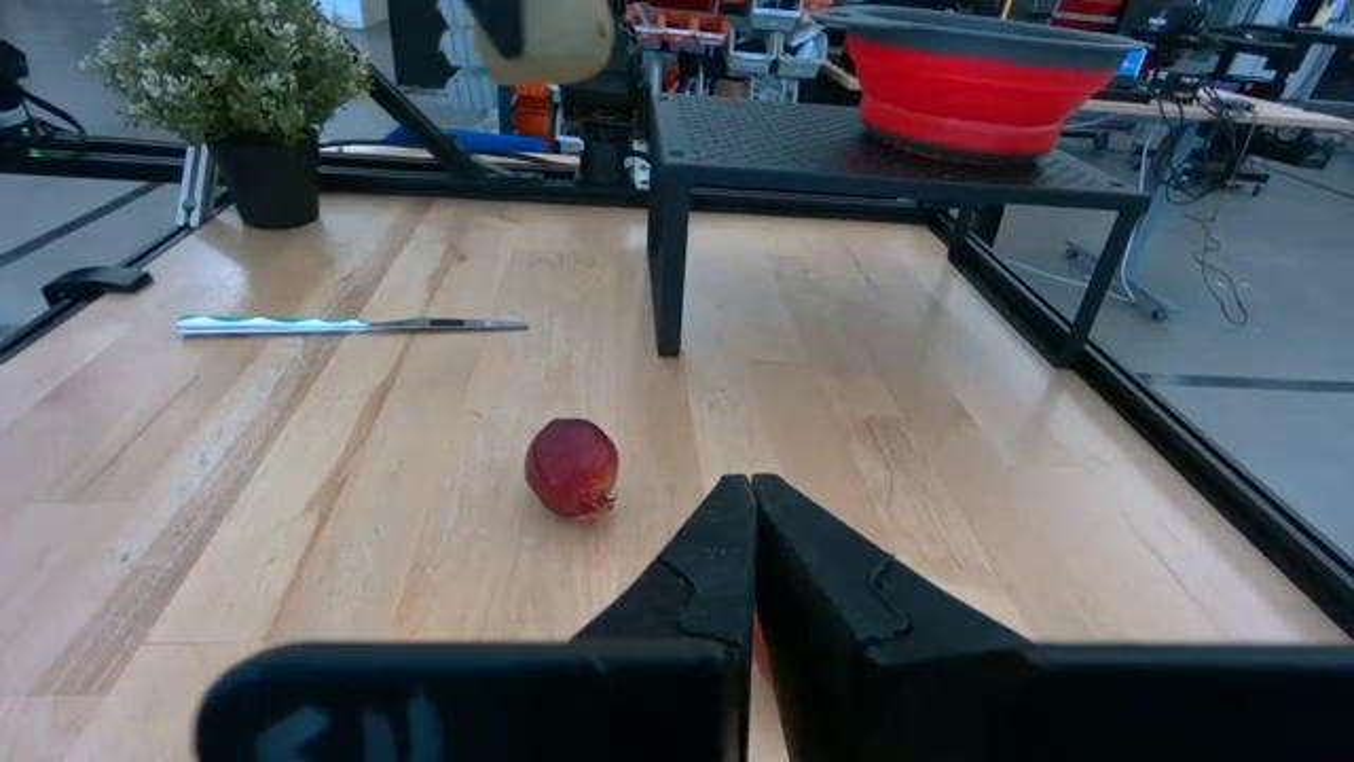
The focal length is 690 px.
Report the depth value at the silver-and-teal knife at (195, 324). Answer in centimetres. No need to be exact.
Approx. 45 centimetres.
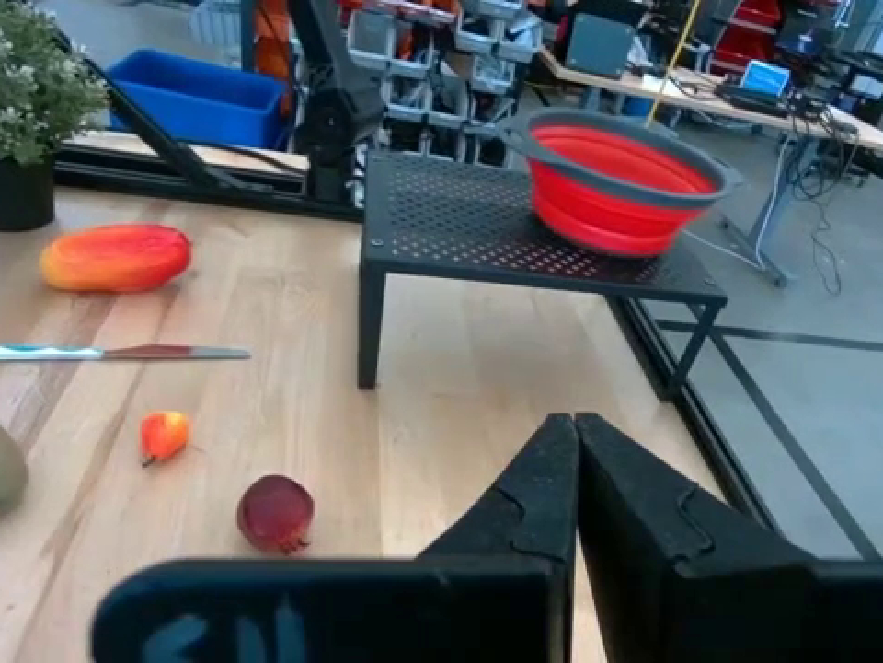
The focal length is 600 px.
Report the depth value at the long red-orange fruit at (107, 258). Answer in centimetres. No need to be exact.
Approx. 52 centimetres.
